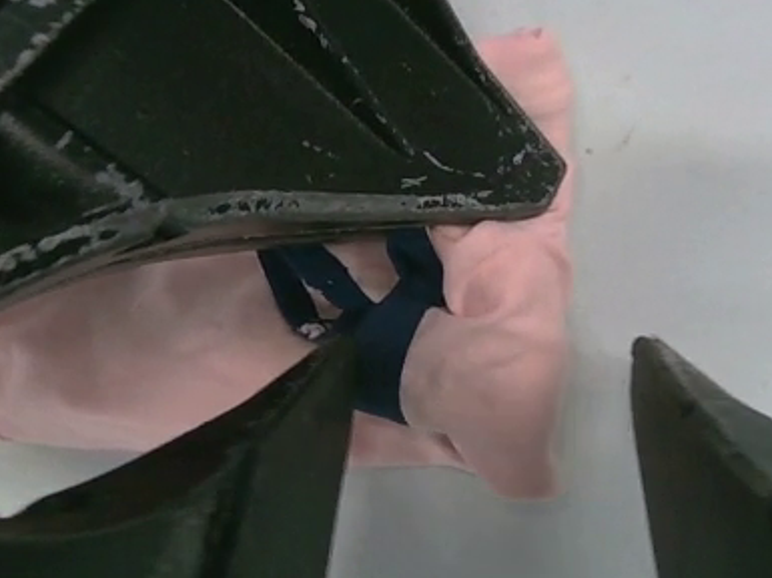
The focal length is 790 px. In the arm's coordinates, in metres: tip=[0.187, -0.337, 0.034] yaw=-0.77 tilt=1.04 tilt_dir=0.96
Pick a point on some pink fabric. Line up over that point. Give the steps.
Pink fabric: at (125, 360)
Going straight down, the gripper lands at: (490, 360)
Error right in the image ≈ -0.089 m
Error up in the image ≈ 0.001 m
Image right, in the arm's axes = (cos(yaw), sin(yaw)) = (cos(-0.77), sin(-0.77)) = (0.718, -0.696)
Image up, in the arm's axes = (-sin(yaw), cos(yaw)) = (0.696, 0.718)
Move = error right × image right + error up × image up = -0.089 × (0.718, -0.696) + 0.001 × (0.696, 0.718) = (-0.063, 0.063) m
New position = tip + move = (0.187, -0.337) + (-0.063, 0.063) = (0.124, -0.274) m
Distance to move = √((-0.063)² + 0.063²) = 0.089 m
Lined up to begin with (within 0.02 m)? 0.089 ≥ 0.02, so no
